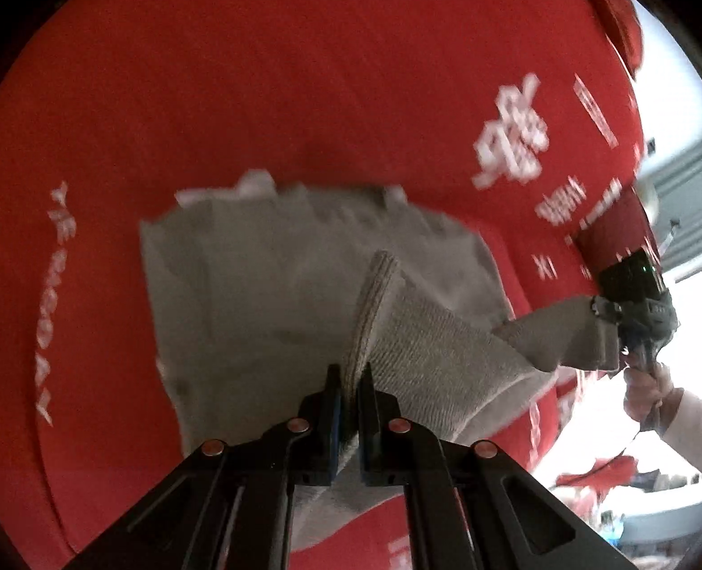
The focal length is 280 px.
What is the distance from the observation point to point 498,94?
0.923ft

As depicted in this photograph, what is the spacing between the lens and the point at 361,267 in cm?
31.9

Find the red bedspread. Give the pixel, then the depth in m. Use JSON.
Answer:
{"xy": [303, 83], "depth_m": 0.237}

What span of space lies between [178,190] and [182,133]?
0.078 meters

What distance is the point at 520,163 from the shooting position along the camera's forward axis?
41.6 centimetres

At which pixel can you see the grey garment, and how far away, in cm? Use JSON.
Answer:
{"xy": [268, 280], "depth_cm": 26.5}

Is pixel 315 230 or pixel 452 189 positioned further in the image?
pixel 452 189

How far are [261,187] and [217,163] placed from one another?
6.7cm

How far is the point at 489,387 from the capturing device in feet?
0.442

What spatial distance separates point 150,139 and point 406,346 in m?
0.333

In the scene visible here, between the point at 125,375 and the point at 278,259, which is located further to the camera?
the point at 278,259

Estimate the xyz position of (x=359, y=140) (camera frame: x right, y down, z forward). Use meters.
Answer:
(0.010, -0.190, 0.327)

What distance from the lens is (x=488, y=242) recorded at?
52.9cm

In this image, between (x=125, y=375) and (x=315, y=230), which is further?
(x=315, y=230)

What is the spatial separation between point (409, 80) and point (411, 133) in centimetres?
8.0

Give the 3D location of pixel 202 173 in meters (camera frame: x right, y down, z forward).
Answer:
(-0.186, -0.142, 0.290)

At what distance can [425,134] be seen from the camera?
1.099ft

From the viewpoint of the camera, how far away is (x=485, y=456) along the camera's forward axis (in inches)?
2.42

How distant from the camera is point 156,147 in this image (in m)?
0.231
